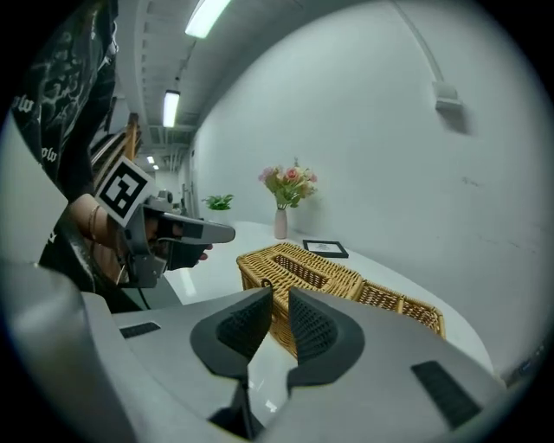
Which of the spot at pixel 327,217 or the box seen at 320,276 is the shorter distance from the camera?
The box seen at 320,276
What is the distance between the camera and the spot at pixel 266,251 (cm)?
26.0 centimetres
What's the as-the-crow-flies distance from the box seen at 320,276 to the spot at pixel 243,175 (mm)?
976 millimetres
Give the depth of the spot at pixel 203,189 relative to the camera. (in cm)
191.3 centimetres
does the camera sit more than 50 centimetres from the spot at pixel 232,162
Yes
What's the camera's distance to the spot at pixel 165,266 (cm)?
14.6 centimetres
